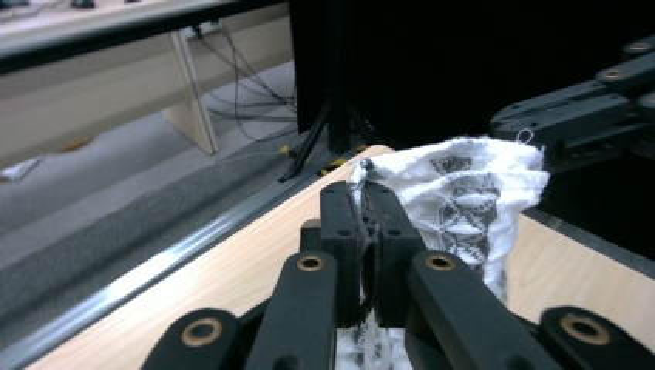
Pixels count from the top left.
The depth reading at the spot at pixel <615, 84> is 0.4 ft.
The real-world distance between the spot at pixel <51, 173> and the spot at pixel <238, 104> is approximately 3.4 ft.
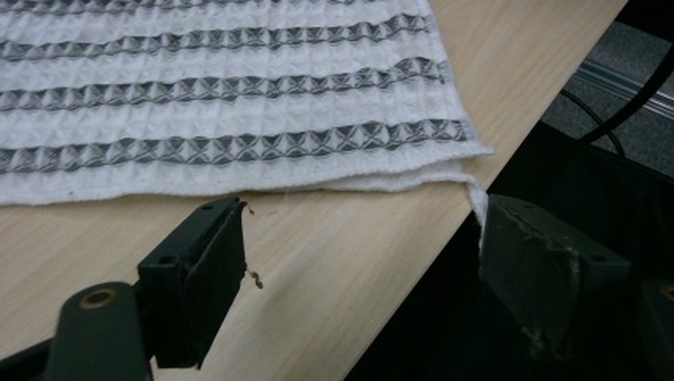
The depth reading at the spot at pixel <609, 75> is 2.6 ft.
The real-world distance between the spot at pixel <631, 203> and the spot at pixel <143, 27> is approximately 1.0 ft.
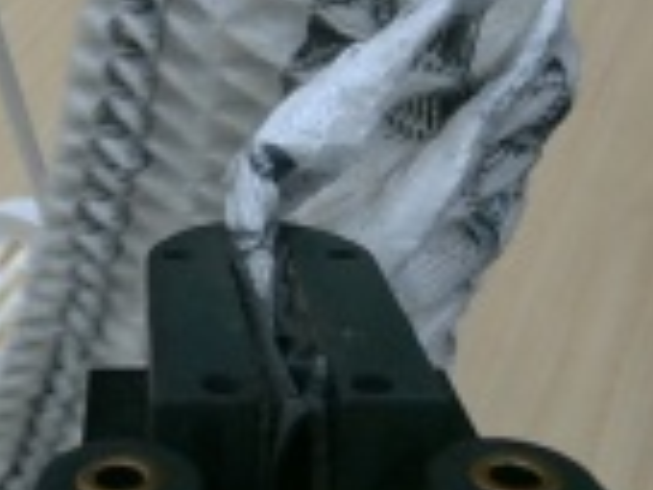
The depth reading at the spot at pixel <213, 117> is 0.5 ft.
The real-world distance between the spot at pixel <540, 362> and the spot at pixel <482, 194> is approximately 0.9 ft.
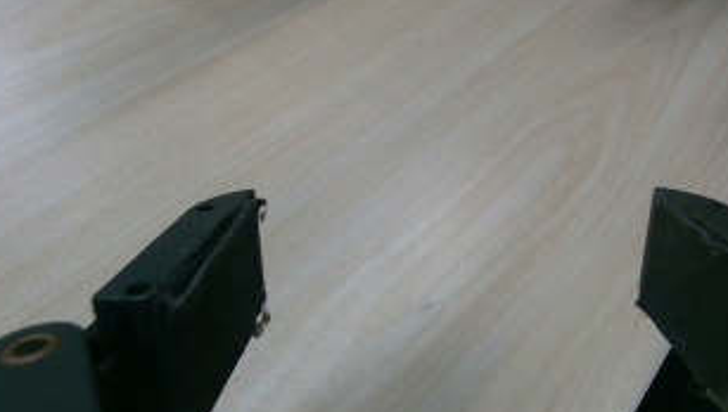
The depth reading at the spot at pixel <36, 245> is 0.5 ft.
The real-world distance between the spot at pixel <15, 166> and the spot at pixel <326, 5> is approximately 0.4 ft.
